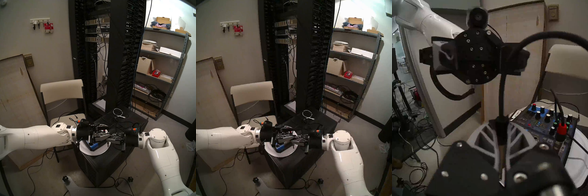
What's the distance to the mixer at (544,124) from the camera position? About 26.5 cm from the camera.
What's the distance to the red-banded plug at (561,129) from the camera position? About 14.5 cm from the camera.
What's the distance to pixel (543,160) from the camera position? About 6.1 cm from the camera.
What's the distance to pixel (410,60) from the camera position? About 87.4 cm from the camera.
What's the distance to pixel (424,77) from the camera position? About 100.1 cm from the camera.
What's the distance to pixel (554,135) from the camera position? About 22.8 cm from the camera.
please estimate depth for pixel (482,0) 107.1 cm or so.
